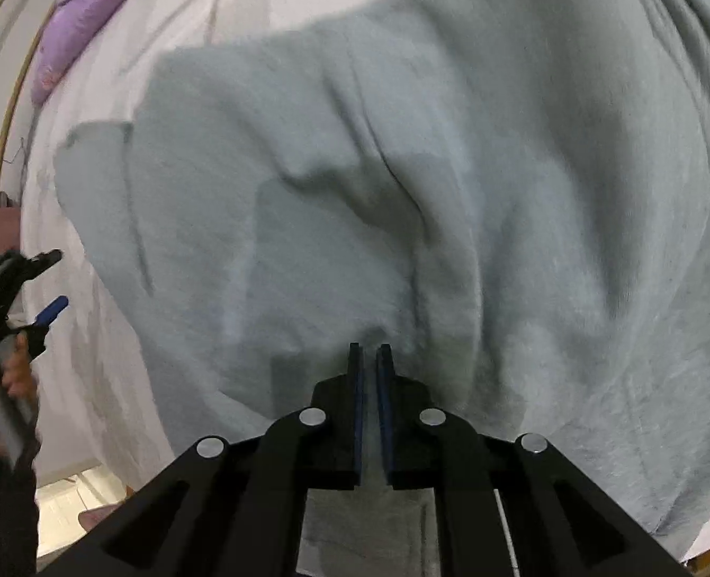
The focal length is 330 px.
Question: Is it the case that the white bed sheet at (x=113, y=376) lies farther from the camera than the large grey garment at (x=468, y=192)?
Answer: yes

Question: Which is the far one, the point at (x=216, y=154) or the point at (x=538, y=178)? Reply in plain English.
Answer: The point at (x=216, y=154), it's more distant.

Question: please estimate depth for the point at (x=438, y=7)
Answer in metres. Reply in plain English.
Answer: Approximately 0.126m.

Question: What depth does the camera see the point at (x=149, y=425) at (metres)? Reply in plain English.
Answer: 0.246m.

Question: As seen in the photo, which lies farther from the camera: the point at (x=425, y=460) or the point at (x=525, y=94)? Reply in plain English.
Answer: It would be the point at (x=525, y=94).

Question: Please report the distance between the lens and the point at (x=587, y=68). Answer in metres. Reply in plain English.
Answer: 0.095m, roughly.

